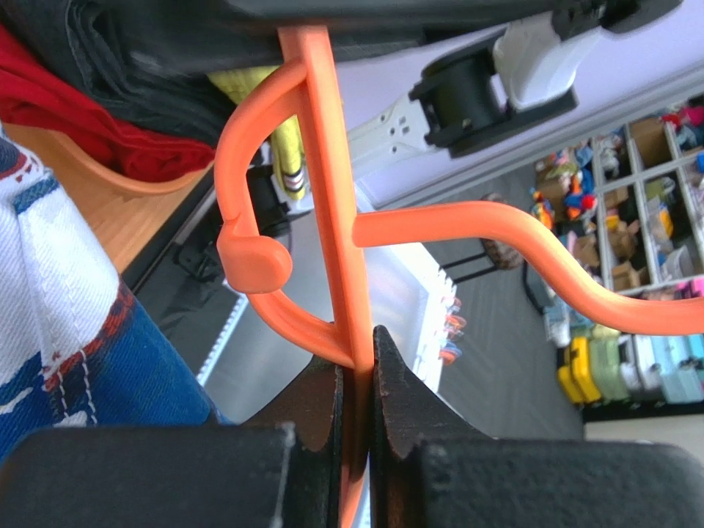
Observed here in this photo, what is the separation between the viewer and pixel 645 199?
4.477 metres

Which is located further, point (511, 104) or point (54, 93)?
point (511, 104)

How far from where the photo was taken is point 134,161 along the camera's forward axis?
0.426m

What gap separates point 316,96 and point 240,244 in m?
0.033

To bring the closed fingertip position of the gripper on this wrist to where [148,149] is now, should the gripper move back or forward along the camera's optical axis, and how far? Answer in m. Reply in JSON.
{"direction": "forward", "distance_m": 0.246}

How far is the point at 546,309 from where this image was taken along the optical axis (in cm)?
381.5

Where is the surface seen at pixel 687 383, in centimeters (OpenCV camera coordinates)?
(243.5, 86.5, 335.4)

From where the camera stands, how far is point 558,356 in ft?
12.833

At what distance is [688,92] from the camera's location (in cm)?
65.1

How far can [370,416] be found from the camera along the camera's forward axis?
0.078 metres

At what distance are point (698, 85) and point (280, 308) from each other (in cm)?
77.3

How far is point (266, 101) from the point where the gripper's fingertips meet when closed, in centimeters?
7.9

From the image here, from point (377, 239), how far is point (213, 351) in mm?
557

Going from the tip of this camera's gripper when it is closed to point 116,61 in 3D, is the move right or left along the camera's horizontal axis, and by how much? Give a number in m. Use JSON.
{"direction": "left", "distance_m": 0.163}

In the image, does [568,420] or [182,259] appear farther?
[568,420]

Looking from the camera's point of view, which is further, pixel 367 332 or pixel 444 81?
pixel 444 81

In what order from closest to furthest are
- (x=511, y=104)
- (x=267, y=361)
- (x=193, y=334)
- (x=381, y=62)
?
1. (x=511, y=104)
2. (x=193, y=334)
3. (x=267, y=361)
4. (x=381, y=62)

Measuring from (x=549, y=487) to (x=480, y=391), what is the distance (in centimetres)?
296.0

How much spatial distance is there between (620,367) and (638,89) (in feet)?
11.484

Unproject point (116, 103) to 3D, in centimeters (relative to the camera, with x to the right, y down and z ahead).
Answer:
(-17.3, -11.8, 35.4)

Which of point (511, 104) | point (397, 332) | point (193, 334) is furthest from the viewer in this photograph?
point (397, 332)

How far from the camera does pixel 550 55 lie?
1.135 feet

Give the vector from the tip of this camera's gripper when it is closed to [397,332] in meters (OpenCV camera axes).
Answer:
(0.087, 0.113, 0.778)

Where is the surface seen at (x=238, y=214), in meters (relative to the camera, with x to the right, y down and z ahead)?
(-0.024, -0.011, 0.102)

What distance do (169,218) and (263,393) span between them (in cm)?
26.4

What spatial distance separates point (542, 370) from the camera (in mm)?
3568

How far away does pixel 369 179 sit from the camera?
0.927 m
